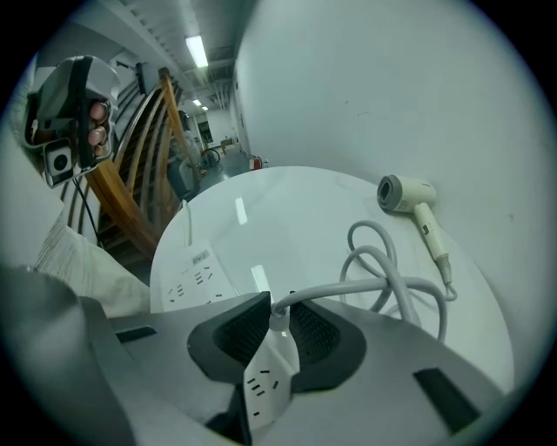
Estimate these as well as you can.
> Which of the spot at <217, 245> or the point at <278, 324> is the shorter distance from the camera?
the point at <278, 324>
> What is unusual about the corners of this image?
They are dark and rounded off.
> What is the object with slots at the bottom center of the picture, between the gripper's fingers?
It is a white power strip with outlet slots.
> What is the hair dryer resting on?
The hair dryer is resting on a white table.
